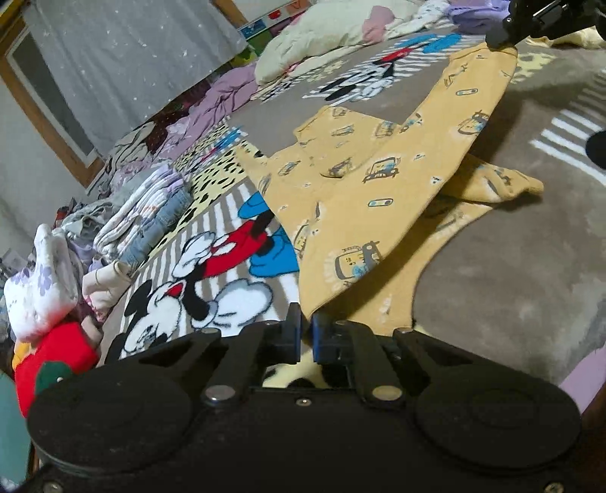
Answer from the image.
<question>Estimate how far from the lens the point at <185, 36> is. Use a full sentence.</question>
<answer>In this image, the depth of the point at <185, 36> is roughly 1.254m.</answer>
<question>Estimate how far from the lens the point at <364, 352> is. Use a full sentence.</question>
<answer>In this image, the depth of the point at <364, 352> is roughly 0.080m.</answer>
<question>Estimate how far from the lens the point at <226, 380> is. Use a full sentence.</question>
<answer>In this image, the depth of the point at <226, 380> is roughly 0.064m.</answer>
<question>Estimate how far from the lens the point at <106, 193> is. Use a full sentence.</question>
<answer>In this image, the depth of the point at <106, 193> is roughly 1.250m.</answer>
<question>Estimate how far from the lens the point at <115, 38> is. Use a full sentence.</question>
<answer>In this image, the depth of the point at <115, 38> is roughly 1.088m.</answer>
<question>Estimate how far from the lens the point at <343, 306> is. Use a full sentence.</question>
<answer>In this image, the depth of the point at <343, 306> is roughly 0.171m.</answer>
